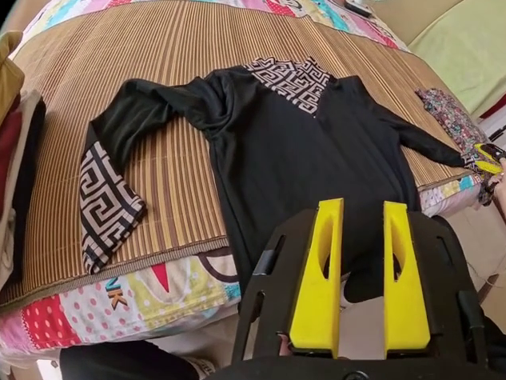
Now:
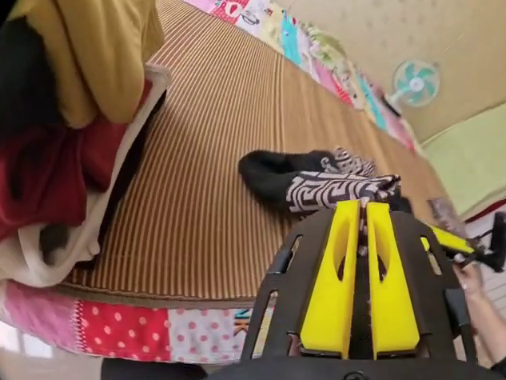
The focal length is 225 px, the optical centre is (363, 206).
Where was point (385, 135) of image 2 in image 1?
[346, 35]
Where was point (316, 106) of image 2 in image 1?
[234, 29]
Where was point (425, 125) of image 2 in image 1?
[408, 21]
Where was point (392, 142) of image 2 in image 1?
[356, 40]
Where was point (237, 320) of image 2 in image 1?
[114, 297]
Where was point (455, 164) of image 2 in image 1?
[454, 57]
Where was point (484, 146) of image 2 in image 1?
[481, 30]
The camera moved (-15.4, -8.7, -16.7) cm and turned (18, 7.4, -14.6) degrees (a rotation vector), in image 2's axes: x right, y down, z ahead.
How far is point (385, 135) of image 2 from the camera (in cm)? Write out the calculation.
In image 1: (346, 35)
Lens distortion: too large to triangulate
Depth ≈ 117.9 cm
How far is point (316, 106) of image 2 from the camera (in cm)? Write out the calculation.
In image 1: (234, 29)
Lens distortion: too large to triangulate
Depth ≈ 73.3 cm
